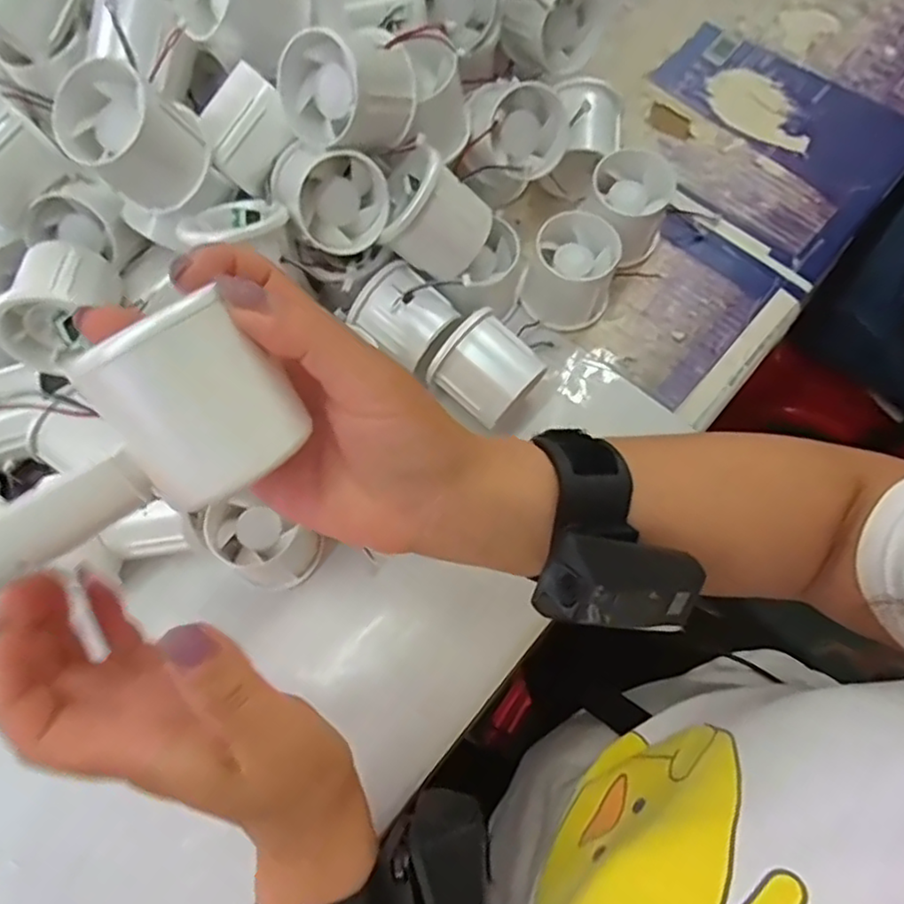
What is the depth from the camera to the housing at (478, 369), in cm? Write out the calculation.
Opposite edges: (449, 336), (517, 399)
Real span parallel to the image plane ≈ 5.7 cm
Span in the image = sqrt((517 - 449)^2 + (399 - 336)^2) = 93 px
Focal length ≈ 650 px
Depth = focal length * real span / span in the image = 650 * 5.7 / 93 = 39.8 cm
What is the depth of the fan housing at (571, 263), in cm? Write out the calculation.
Opposite edges: (589, 212), (553, 329)
Real span parallel to the image plane ≈ 7.7 cm
Span in the image = sqrt((589 - 553)^2 + (329 - 212)^2) = 122 px
Depth = focal length * real span / span in the image = 650 * 7.7 / 122 = 41.0 cm
